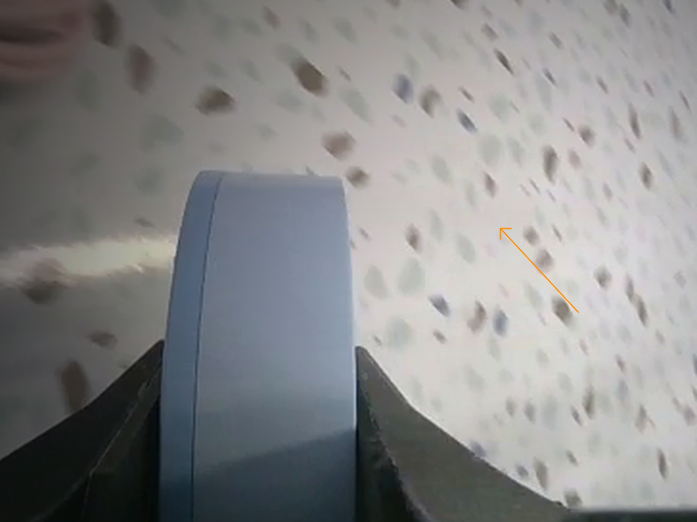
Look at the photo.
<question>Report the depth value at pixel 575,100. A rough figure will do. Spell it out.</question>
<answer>Twenty-two inches.</answer>
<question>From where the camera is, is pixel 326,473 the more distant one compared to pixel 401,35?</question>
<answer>Nope.</answer>
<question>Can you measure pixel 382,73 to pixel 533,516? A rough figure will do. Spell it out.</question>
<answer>Fifteen inches.</answer>
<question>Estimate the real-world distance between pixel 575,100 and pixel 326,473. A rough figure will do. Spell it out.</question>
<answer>Twenty inches.</answer>
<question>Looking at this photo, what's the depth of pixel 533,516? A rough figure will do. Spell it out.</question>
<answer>Three inches.</answer>
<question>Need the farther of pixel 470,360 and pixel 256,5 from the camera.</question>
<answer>Pixel 470,360.</answer>
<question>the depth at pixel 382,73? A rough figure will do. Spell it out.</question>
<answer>Sixteen inches.</answer>
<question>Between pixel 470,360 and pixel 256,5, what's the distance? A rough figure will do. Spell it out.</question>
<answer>Nine inches.</answer>
